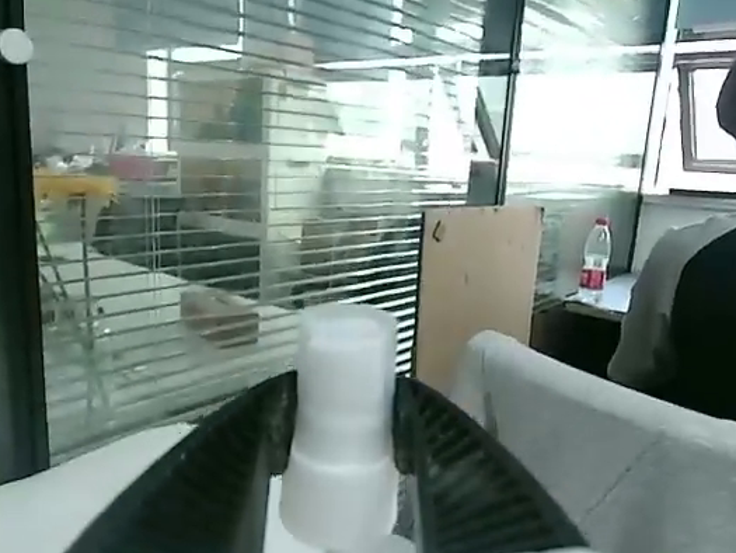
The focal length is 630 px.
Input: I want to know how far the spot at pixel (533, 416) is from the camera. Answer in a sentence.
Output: The image puts the spot at pixel (533, 416) at a depth of 0.490 m.
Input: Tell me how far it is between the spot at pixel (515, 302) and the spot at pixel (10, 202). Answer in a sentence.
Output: The Euclidean distance from the spot at pixel (515, 302) to the spot at pixel (10, 202) measures 0.854 m.
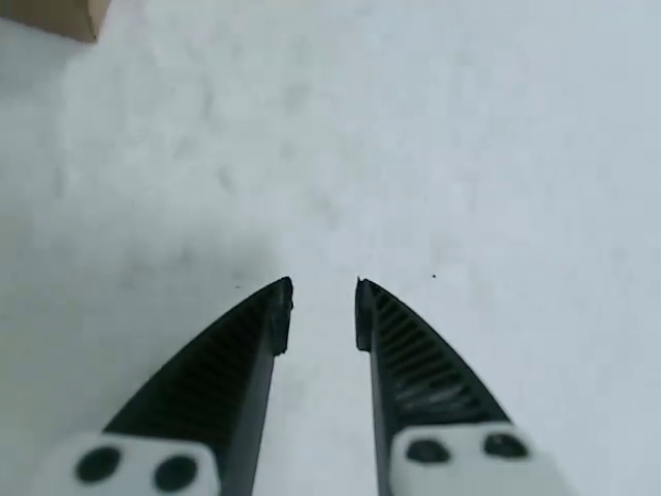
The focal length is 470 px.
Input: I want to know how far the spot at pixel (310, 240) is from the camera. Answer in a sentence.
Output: The image puts the spot at pixel (310, 240) at a depth of 0.175 m.
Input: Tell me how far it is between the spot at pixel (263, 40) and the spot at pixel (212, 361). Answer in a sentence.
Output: The Euclidean distance from the spot at pixel (263, 40) to the spot at pixel (212, 361) measures 0.134 m.
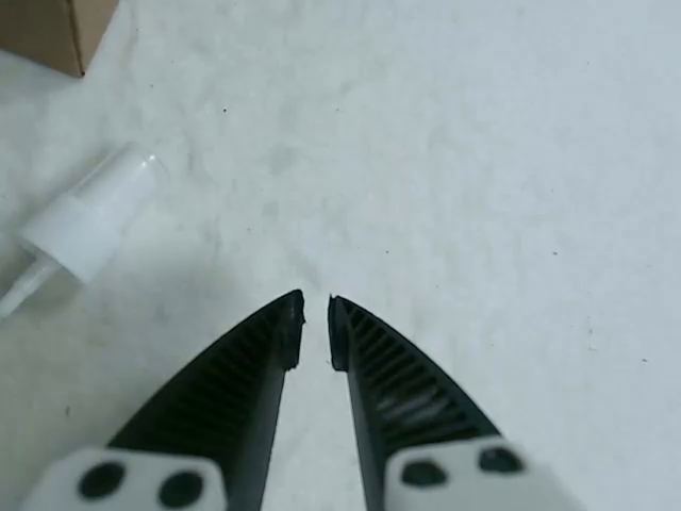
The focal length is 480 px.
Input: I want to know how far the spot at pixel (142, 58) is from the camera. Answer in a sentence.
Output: The image puts the spot at pixel (142, 58) at a depth of 0.175 m.
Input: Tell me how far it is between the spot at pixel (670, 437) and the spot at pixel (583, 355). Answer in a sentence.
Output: The Euclidean distance from the spot at pixel (670, 437) to the spot at pixel (583, 355) measures 0.057 m.
